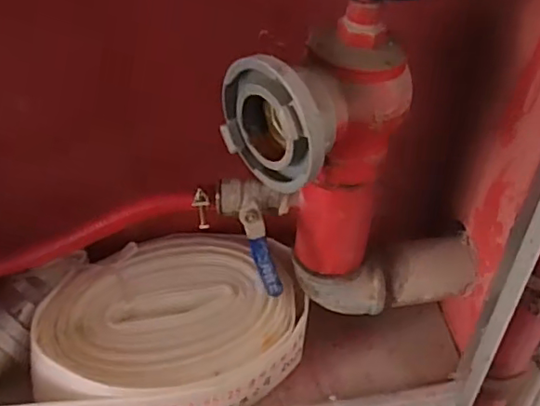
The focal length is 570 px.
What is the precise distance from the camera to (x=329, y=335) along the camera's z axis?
2.455 ft

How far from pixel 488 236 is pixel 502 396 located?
360 millimetres

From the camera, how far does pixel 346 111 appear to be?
0.443 meters

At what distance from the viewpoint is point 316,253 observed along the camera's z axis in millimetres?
570

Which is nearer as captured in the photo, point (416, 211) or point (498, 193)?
point (498, 193)

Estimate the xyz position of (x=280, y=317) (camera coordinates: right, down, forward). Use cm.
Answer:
(1.3, 12.9, 64.8)

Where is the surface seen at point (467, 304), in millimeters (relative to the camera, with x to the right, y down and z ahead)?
(243, 125, 679)

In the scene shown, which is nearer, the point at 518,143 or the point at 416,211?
the point at 518,143

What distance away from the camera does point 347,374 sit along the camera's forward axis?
28.28 inches

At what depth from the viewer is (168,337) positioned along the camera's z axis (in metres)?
0.627

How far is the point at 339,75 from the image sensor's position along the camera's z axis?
1.438ft

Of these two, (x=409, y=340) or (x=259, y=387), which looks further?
(x=409, y=340)

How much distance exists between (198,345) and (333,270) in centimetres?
16.7

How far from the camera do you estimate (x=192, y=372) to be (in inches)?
23.90

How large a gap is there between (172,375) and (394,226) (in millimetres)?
342

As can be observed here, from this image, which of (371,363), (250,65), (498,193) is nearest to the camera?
(250,65)

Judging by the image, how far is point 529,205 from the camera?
479mm

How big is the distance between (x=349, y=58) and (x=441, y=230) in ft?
1.139

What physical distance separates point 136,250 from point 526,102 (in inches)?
18.22

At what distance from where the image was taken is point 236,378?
0.618 m

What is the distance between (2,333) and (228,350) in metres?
0.247

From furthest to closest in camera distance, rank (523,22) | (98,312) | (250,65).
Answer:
(98,312) > (523,22) > (250,65)

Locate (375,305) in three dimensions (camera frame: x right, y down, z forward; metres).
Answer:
(0.121, 0.117, 0.643)
